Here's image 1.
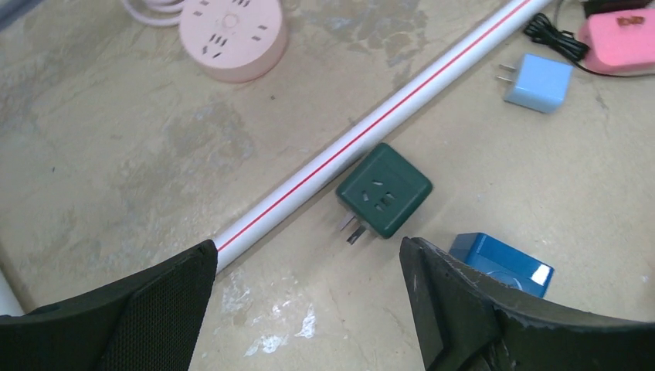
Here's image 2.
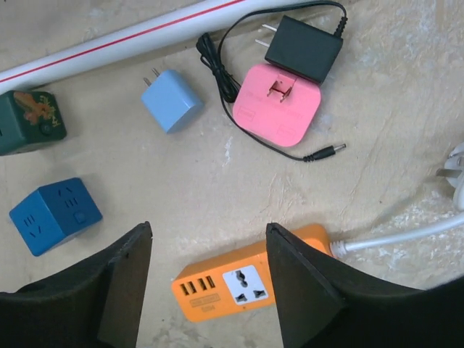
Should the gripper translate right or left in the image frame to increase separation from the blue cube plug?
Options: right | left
right
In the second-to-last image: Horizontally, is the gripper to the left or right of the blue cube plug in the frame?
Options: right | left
left
